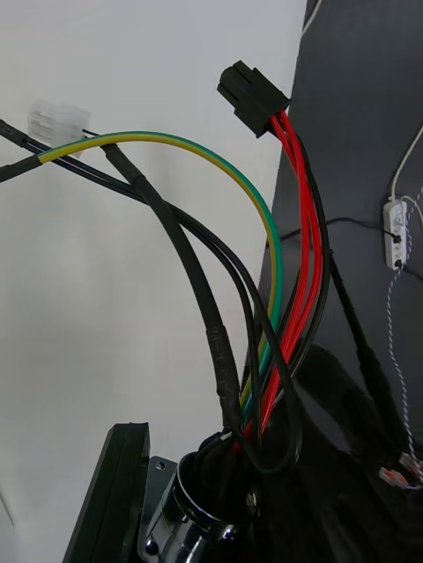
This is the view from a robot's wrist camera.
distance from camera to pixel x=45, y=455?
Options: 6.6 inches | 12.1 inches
12.1 inches
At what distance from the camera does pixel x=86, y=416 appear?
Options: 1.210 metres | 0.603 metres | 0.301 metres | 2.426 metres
0.301 metres
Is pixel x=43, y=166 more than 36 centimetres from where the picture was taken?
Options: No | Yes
No
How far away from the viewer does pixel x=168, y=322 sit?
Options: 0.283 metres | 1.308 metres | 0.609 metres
0.283 metres
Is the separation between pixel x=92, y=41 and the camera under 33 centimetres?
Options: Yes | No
Yes
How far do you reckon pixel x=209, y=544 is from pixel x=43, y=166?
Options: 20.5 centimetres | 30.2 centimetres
20.5 centimetres
